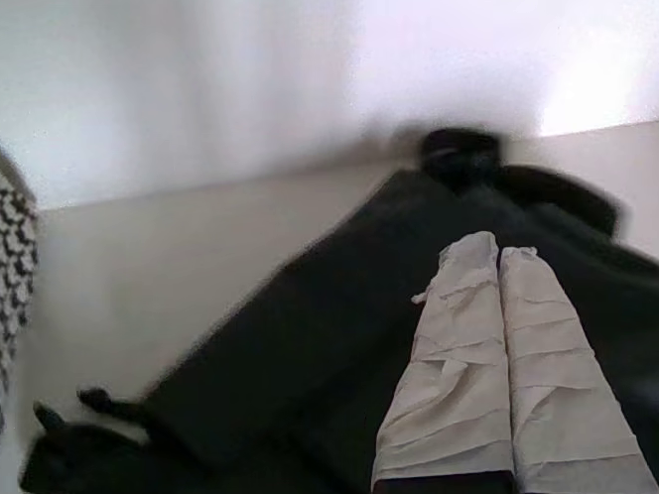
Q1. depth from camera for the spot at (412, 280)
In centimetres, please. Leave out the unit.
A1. 44.0

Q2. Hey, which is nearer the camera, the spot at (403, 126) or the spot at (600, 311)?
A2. spot at (600, 311)

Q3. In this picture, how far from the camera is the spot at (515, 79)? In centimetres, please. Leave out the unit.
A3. 54.5

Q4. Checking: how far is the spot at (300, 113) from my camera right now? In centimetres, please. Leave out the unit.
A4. 49.9

